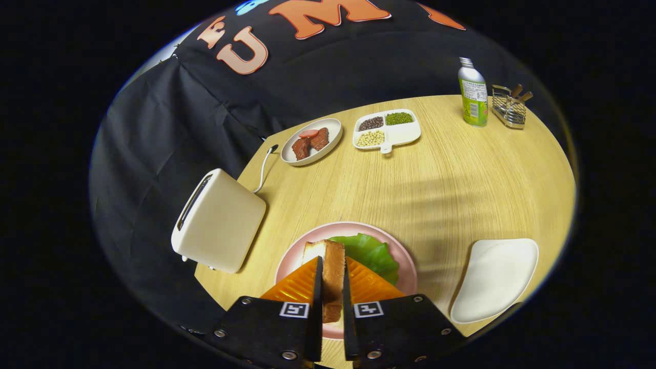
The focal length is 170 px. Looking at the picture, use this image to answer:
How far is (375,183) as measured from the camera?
0.295 m

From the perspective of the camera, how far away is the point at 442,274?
15.1 cm

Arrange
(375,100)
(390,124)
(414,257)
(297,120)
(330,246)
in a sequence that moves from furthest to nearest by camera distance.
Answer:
(297,120), (375,100), (390,124), (414,257), (330,246)

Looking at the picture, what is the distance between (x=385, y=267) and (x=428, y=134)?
0.310 meters

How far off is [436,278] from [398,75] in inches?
25.29

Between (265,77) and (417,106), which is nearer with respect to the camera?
(417,106)

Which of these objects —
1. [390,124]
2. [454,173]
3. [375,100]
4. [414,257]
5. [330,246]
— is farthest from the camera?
[375,100]

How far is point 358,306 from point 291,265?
19.8 cm

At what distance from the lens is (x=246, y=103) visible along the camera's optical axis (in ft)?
2.463

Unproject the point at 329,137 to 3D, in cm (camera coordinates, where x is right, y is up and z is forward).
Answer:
(-1.1, 17.9, 46.0)

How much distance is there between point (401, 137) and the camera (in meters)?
0.319

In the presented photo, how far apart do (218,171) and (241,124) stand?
77.8cm

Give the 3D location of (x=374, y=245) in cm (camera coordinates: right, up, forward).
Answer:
(5.3, -8.0, 20.1)

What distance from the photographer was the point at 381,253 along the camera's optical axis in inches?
7.34

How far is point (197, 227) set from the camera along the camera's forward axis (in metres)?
0.223

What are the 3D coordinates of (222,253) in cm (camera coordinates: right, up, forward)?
(-22.3, -14.4, 26.5)

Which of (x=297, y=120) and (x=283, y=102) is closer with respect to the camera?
(x=283, y=102)

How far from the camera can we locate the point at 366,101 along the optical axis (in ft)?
1.844

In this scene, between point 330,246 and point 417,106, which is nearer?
point 330,246

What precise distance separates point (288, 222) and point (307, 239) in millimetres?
101

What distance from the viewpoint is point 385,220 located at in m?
0.241

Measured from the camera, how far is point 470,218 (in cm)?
17.2

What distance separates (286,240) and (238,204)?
13.0 cm
